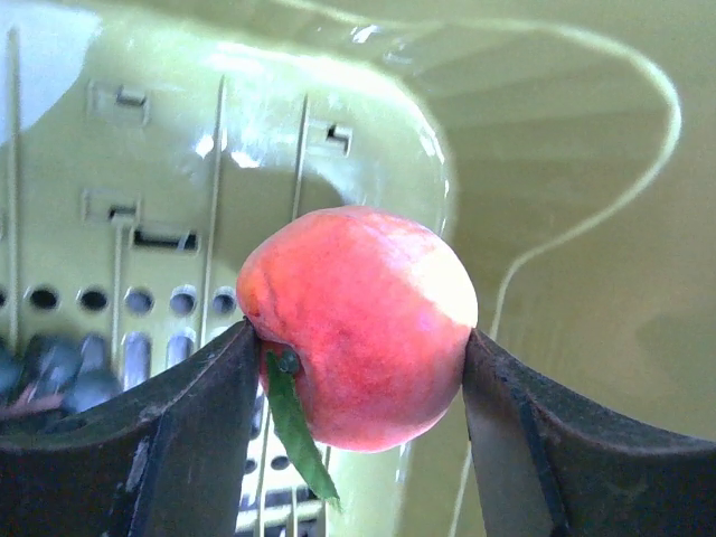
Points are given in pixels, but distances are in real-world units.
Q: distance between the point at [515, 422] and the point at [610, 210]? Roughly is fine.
About 0.09 m

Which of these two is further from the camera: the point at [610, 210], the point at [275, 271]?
The point at [610, 210]

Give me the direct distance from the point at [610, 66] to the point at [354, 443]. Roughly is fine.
About 0.12 m

